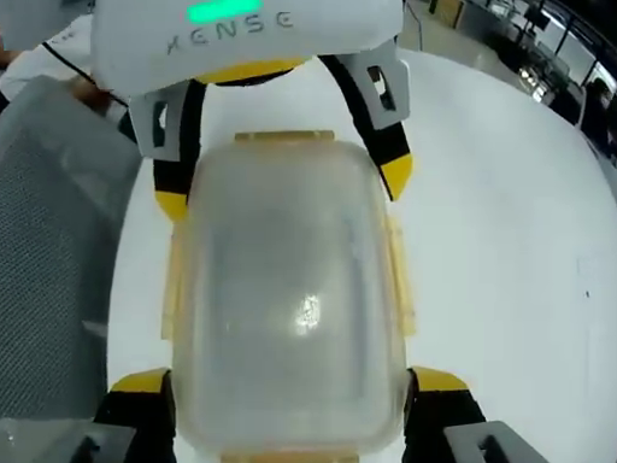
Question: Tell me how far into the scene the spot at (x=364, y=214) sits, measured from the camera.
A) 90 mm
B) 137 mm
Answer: B

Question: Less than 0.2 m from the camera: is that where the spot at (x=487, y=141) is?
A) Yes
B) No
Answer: B

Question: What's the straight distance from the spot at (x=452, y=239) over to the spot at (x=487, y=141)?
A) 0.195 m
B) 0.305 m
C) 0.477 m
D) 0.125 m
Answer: A

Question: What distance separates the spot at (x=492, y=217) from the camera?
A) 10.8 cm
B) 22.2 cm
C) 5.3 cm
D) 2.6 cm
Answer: B

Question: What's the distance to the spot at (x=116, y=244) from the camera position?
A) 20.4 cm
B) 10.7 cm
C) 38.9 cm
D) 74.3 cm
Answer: A

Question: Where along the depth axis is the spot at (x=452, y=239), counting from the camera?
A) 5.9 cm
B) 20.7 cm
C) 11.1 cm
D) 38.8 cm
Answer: B

